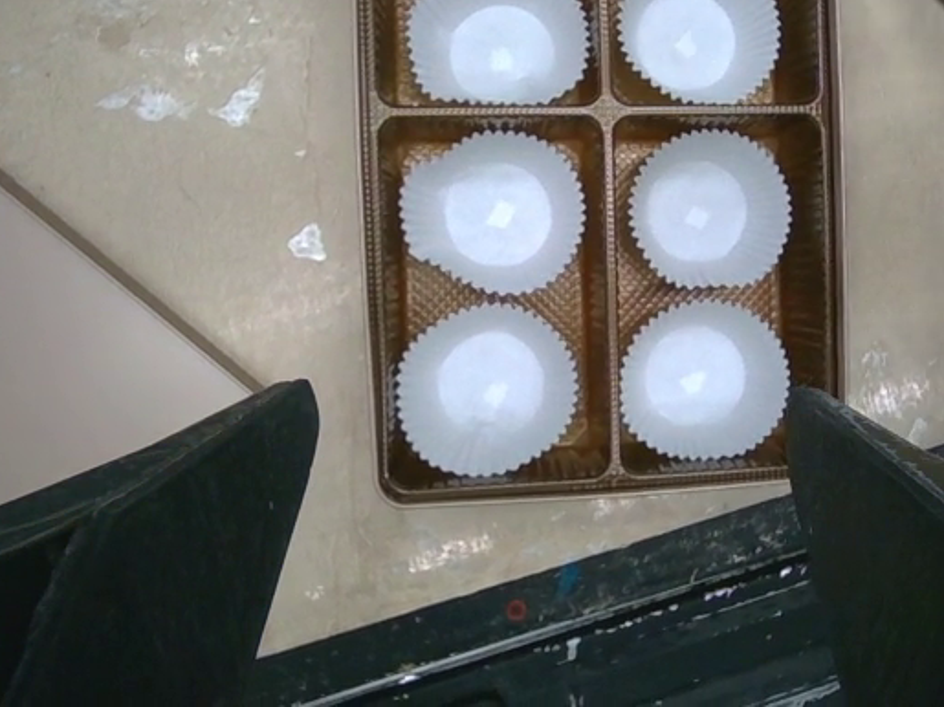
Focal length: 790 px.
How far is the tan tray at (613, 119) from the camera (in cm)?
33.4
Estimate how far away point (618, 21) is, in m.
0.349
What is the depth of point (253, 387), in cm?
36.2
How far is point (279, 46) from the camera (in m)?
0.362
